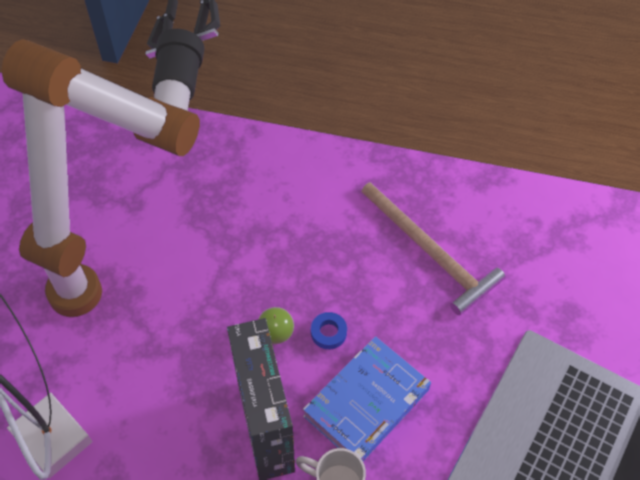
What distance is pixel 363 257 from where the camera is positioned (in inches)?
59.19

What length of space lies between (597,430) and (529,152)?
49.03 inches

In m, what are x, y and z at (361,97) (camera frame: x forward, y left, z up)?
(2.531, -0.126, 0.431)

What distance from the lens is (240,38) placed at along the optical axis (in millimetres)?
2661

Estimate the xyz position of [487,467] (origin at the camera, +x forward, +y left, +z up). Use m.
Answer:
(1.289, -0.258, -0.350)

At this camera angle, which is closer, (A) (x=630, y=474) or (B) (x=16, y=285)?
(A) (x=630, y=474)

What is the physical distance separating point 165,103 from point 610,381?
2.752 feet

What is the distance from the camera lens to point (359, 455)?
1275mm

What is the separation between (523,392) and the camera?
135.5cm

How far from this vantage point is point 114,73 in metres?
2.576

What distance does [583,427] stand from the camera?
1.323 metres

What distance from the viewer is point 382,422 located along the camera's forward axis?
51.33 inches

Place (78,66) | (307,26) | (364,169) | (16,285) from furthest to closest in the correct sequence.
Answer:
(307,26)
(364,169)
(16,285)
(78,66)

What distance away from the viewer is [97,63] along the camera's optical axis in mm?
2598

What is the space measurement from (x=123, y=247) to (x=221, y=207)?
0.633 feet

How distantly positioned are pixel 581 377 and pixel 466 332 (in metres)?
0.199

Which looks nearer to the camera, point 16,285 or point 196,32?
point 196,32

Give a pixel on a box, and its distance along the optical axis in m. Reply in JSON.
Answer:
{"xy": [262, 399], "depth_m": 1.139}
